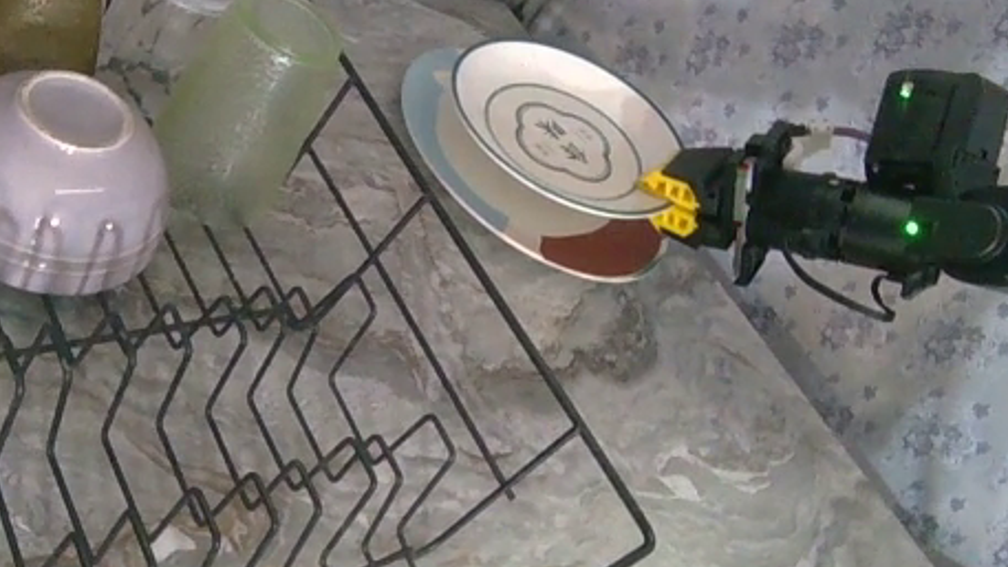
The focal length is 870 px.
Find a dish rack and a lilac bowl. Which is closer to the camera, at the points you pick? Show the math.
Dish rack: at (142, 457), depth: about 41.1 cm
Lilac bowl: at (43, 186), depth: about 37.1 cm
Depths: 37.1 < 41.1
Answer: lilac bowl
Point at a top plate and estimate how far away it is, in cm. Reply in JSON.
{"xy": [572, 131], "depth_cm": 68.6}
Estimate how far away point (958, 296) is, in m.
0.72
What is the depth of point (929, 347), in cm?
74.1
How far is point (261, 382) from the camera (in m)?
0.47
